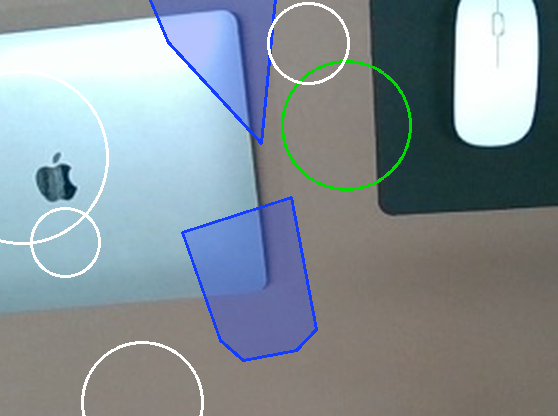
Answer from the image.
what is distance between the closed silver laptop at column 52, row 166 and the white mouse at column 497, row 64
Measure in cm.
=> 33.5 centimetres
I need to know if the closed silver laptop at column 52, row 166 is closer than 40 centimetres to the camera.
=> no
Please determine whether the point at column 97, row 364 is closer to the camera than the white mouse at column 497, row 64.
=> no
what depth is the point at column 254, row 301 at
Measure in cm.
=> 62.5 centimetres
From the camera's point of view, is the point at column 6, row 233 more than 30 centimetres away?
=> yes
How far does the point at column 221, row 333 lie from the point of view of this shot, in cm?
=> 63.2 centimetres
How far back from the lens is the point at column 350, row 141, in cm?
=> 59.6 centimetres
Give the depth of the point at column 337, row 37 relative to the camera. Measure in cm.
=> 58.1 centimetres
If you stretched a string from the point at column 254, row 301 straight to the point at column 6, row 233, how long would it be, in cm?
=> 19.8 centimetres
